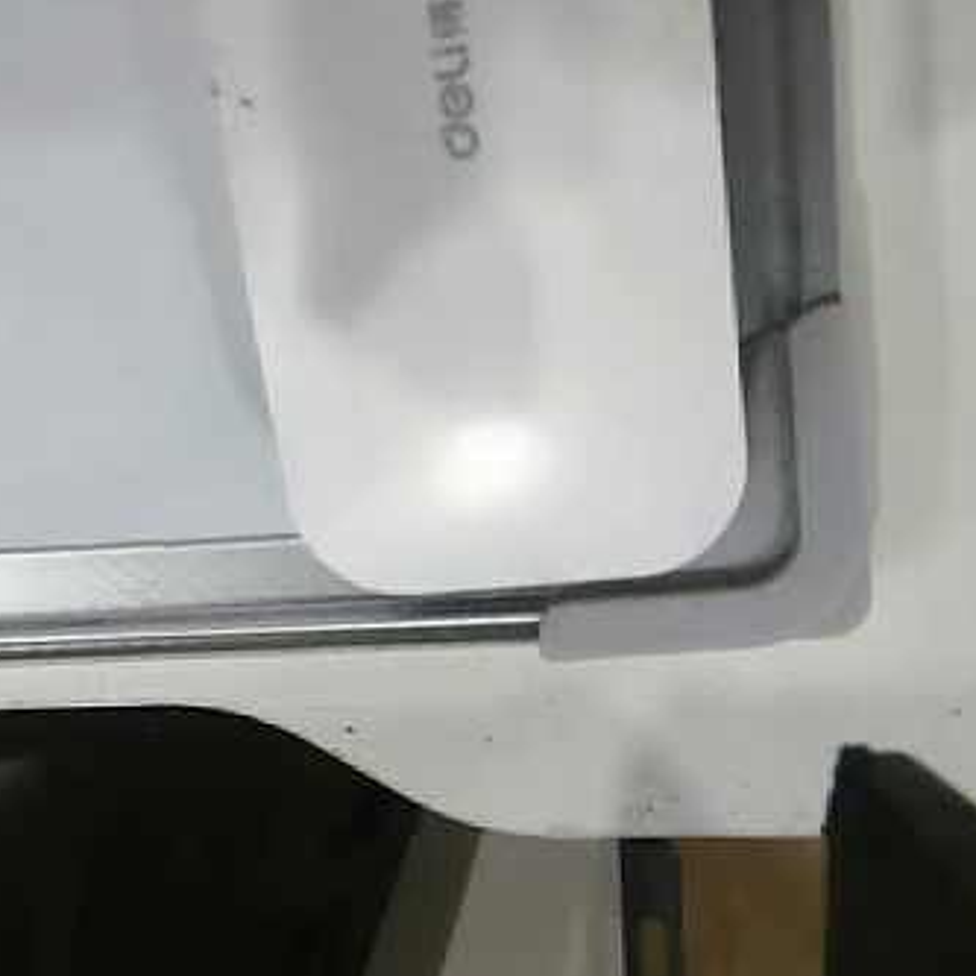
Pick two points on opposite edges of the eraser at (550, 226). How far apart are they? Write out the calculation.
Actual span ≈ 6.2 cm
Edge pixels: (241, 252), (729, 211)
Apparent span = √((729 - 241)² + (252 - 211)²) = 490 px
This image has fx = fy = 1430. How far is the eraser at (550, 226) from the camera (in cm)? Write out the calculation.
Distance from the camera = focal length × actual span / apparent span = 1430 × 6.2 / 490 = 18.1 cm
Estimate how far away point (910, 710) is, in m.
0.23
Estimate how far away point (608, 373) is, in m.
0.18
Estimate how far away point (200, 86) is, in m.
0.21
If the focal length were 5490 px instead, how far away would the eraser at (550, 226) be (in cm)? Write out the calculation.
Distance from the camera = focal length × actual span / apparent span = 5490 × 6.2 / 490 = 69.5 cm
